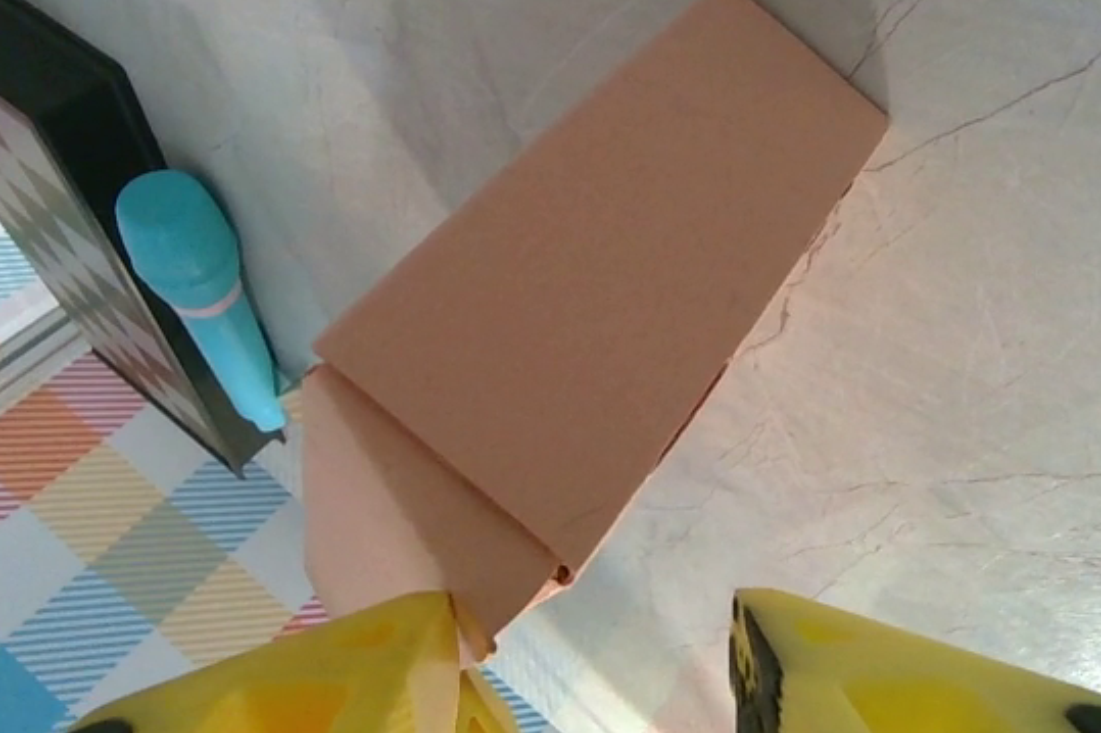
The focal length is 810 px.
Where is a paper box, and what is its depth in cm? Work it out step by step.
Pixel: (556, 333)
Edge pixels: (504, 169), (723, 362)
Apparent size = √((723 − 504)² + (362 − 169)²) = 292 px
Real size ≈ 3.9 cm
Depth = focal length × real size / apparent size = 810 × 3.9 / 292 = 10.8 cm
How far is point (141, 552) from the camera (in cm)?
76.8
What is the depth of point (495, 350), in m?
0.10
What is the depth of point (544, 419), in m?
0.10
